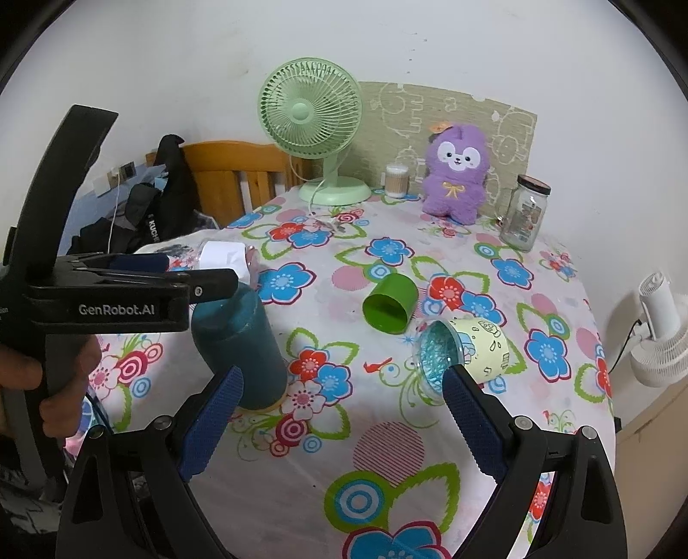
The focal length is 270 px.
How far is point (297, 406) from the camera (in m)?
0.223
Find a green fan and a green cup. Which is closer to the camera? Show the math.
Green fan: pixel (309, 101), depth ~ 38.4 cm
Green cup: pixel (385, 307), depth ~ 30.7 cm
Comparison: 30.7 < 38.4
Closer: green cup
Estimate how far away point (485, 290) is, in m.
0.344
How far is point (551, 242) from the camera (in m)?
0.479
